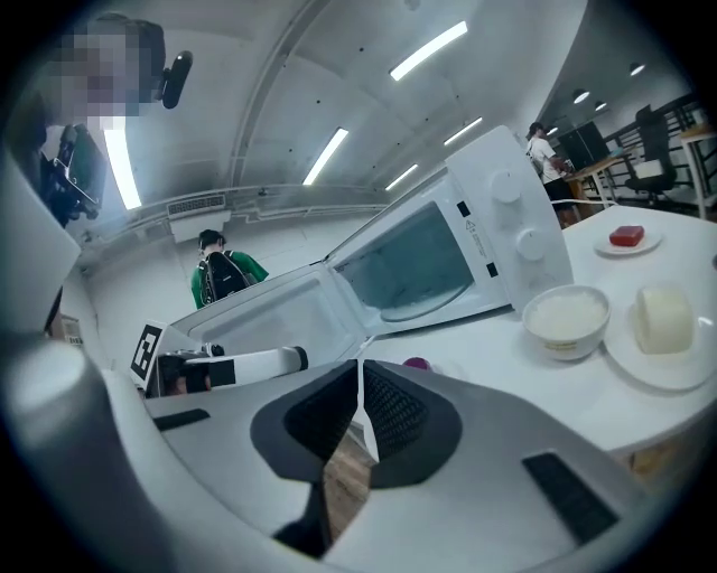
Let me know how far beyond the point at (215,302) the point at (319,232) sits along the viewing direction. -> By about 148.2 inches.
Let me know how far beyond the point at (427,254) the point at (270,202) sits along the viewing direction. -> By about 98.9 inches.
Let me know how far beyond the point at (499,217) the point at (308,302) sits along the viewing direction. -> By about 7.5 inches.
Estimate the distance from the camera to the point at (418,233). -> 20.1 inches, roughly.
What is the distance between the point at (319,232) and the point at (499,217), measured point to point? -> Somewhere around 162.4 inches.
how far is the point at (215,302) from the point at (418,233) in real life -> 21.4 inches
